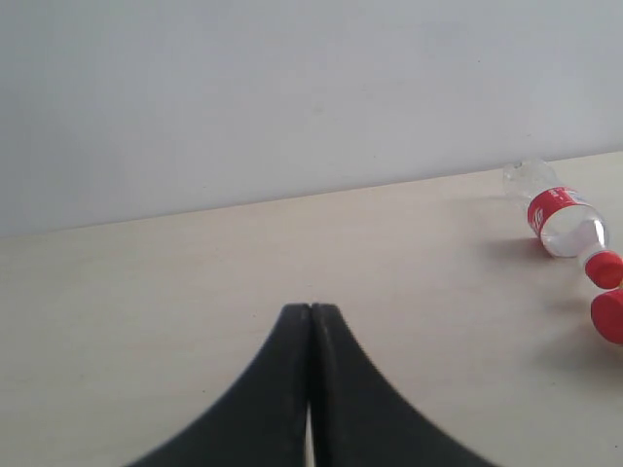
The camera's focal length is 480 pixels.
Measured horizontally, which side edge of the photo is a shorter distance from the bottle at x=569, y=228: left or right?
right
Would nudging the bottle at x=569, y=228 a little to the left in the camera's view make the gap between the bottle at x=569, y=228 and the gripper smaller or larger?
smaller
